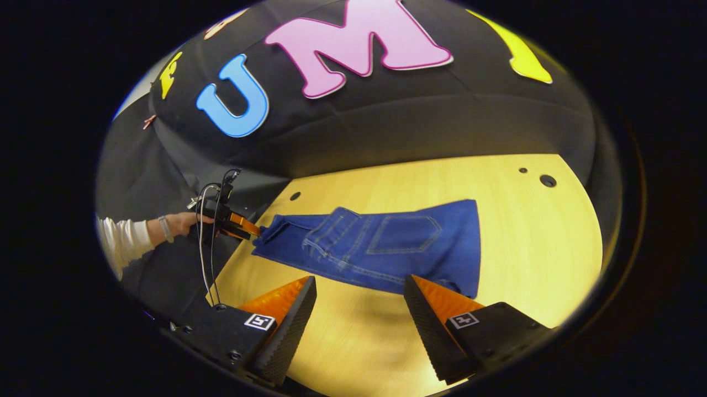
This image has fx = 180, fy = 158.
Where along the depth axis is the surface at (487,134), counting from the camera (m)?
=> Looks like 0.346 meters.
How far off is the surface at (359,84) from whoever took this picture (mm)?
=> I'd say 337 millimeters.
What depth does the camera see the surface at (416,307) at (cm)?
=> Somewhere near 10.8 centimeters.
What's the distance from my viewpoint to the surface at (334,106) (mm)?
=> 409 millimeters or so.
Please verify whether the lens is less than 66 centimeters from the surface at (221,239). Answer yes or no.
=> No
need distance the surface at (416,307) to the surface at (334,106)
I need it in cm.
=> Just about 50.2 centimeters.
